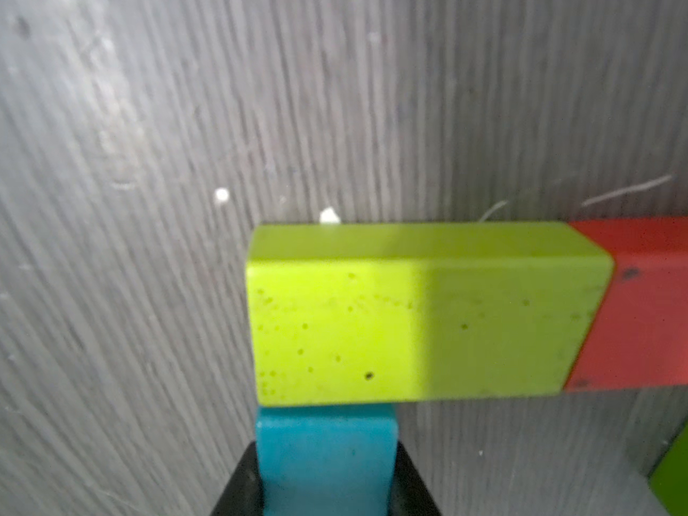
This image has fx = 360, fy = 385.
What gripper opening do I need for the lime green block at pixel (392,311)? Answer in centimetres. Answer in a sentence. The width across the lime green block at pixel (392,311) works out to 3 centimetres.
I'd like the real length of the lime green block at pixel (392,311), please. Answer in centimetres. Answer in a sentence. The physical length of the lime green block at pixel (392,311) comes to roughly 6 centimetres.
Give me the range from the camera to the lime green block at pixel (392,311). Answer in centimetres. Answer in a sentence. The camera is separated from the lime green block at pixel (392,311) by 6 centimetres.
